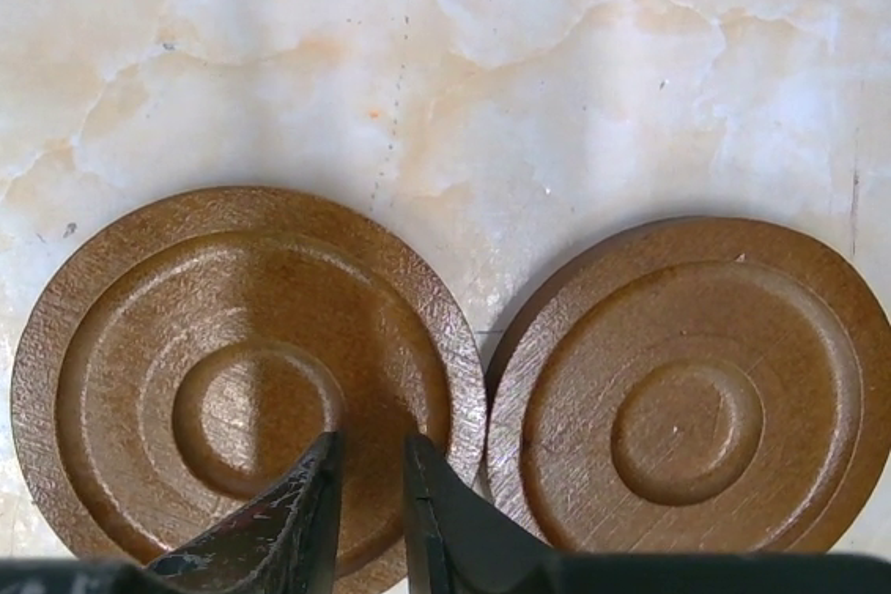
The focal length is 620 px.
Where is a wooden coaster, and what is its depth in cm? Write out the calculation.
Pixel: (232, 323)
Edge pixels: (22, 338), (482, 437)
Apparent span = sqrt((482 - 22)**2 + (437 - 338)**2) = 471 px
Real span ~ 10.8 cm
Distance from the camera = focal length * real span / apparent span = 620 * 10.8 / 471 = 14.2 cm
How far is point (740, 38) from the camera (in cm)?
14.3
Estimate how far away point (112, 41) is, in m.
0.132
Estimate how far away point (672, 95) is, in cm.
14.4
